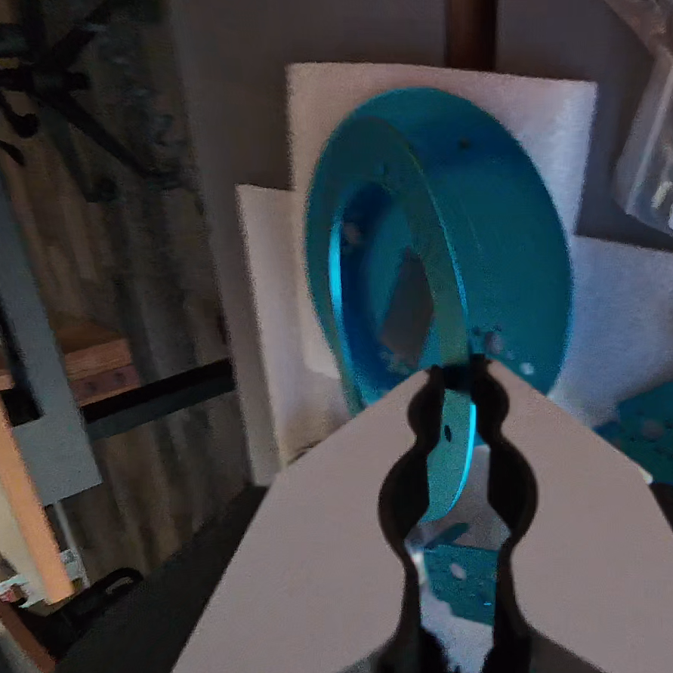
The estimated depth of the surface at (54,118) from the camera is 207.9 cm.
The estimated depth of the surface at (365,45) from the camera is 23.4 cm.
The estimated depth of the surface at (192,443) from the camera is 235.0 cm.
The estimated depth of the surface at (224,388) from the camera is 154.3 cm.
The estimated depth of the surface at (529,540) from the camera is 7.7 cm.
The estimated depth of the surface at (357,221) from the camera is 22.3 cm.
